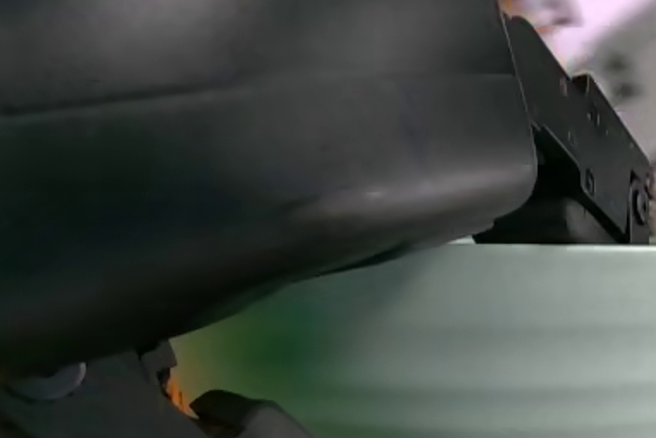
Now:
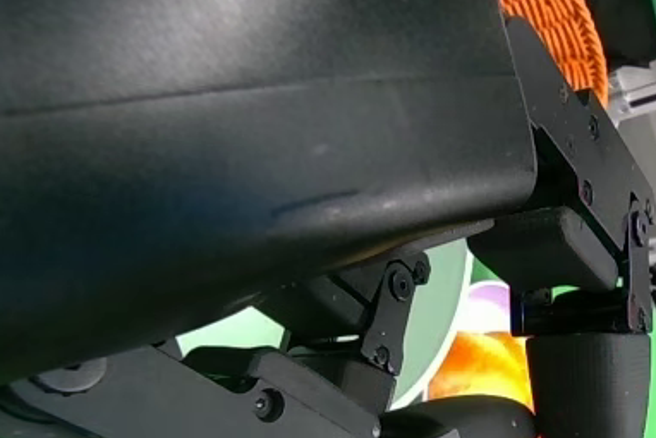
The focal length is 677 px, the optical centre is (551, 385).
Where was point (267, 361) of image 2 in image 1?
on the gripper
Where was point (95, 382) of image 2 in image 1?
on the gripper
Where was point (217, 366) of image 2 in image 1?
on the gripper
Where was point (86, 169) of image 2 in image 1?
on the gripper
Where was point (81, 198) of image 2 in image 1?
on the gripper
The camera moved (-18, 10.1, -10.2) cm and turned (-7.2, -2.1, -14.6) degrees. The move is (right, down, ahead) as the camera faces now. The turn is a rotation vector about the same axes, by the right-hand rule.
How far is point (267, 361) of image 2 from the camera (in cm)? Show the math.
In image 1: it moves with the camera, so can't triangulate
Depth by eye ≈ 10.2 cm
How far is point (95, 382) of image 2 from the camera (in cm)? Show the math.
In image 1: it moves with the camera, so can't triangulate
Depth by eye ≈ 7.6 cm
